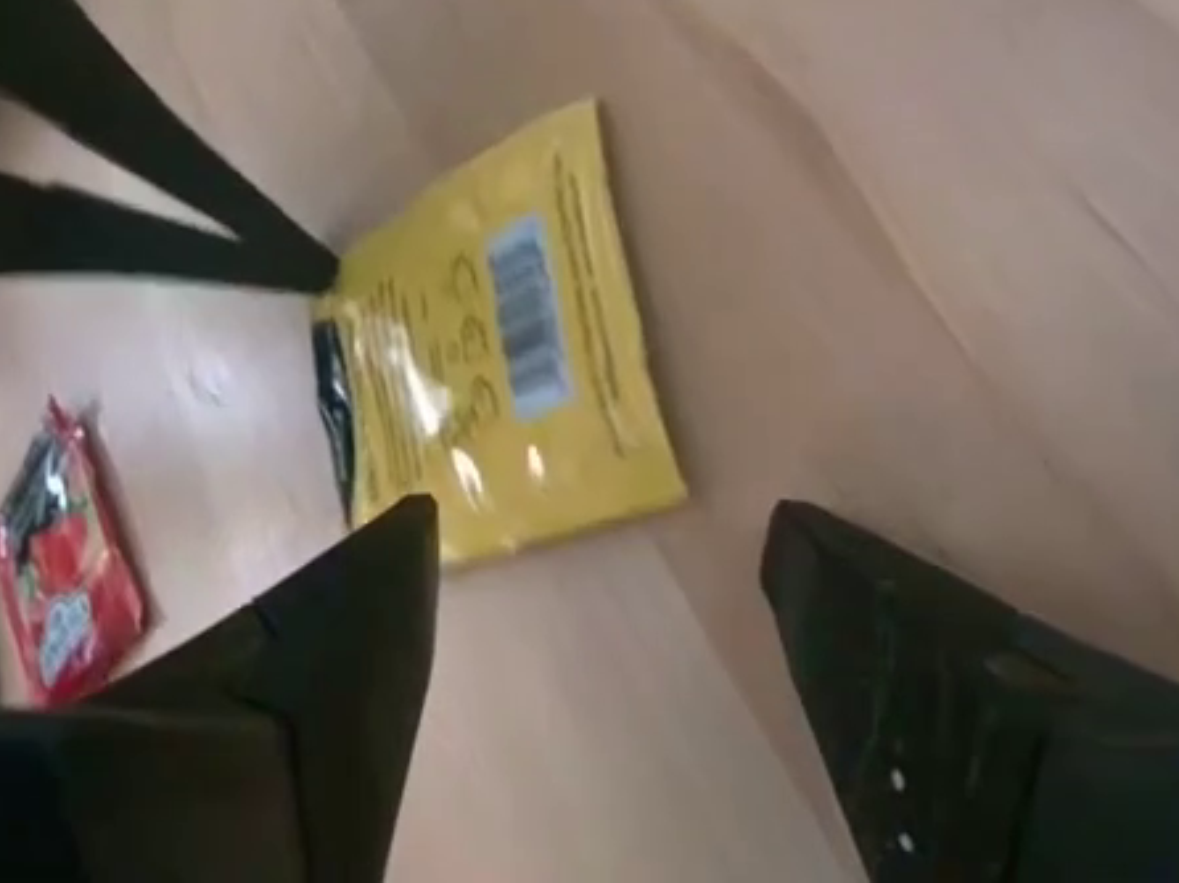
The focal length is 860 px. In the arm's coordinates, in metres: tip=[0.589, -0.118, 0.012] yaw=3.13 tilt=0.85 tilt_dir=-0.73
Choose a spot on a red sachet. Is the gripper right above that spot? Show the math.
Red sachet: at (56, 564)
Where the gripper would land: (671, 547)
Gap right in the picture: about -0.184 m
Gap up in the picture: about -0.006 m
Picture right, in the arm's axes = (cos(yaw), sin(yaw)) = (cos(3.13), sin(3.13)) = (-1.000, 0.012)
Picture up, in the arm's axes = (-sin(yaw), cos(yaw)) = (-0.012, -1.000)
Move = gap right * picture right + gap up * picture up = -0.184 * (-1.000, 0.012) + (-0.006) * (-0.012, -1.000) = (0.184, 0.004) m
New position = tip + move = (0.589, -0.118) + (0.184, 0.004) = (0.773, -0.114) m
Distance to move = sqrt(0.184^2 + 0.004^2) = 0.184 m
Lined up (within 0.02 m)? 0.184 >= 0.02, so no
